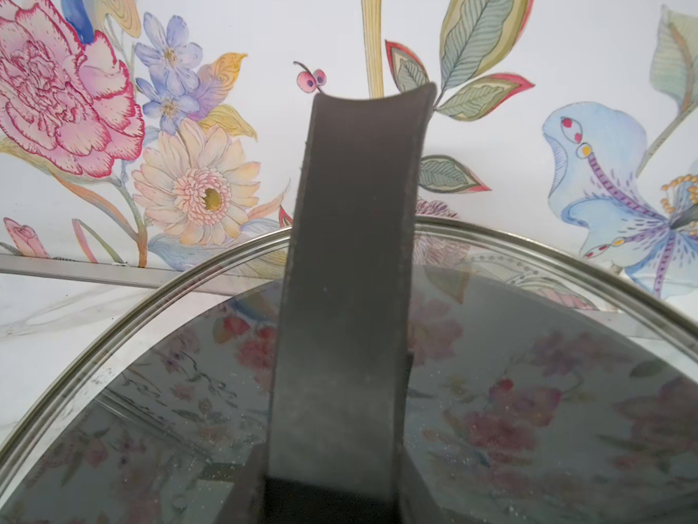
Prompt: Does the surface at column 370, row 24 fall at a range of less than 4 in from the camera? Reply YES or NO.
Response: NO

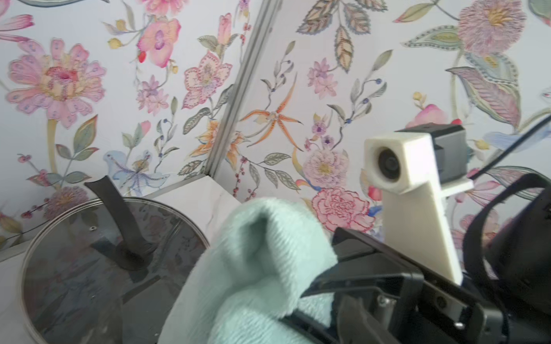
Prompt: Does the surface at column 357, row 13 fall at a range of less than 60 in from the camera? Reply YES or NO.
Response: YES

